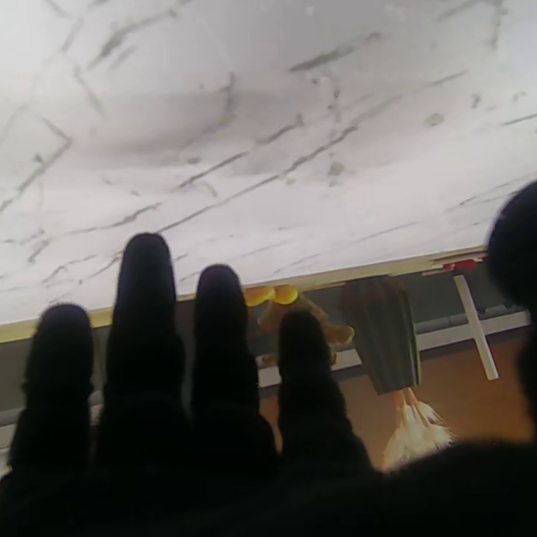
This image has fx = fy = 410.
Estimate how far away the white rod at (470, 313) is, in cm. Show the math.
Real size ≈ 18.8 cm
Edge pixels: (457, 274), (493, 379)
Size in pixels = √((493 - 457)² + (379 - 274)²) = 111 px
Distance = focal length · real size / size in pixels = 410 · 18.8 / 111 = 69.4 cm
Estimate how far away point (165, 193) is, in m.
0.172
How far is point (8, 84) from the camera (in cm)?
10.1
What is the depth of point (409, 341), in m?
0.663
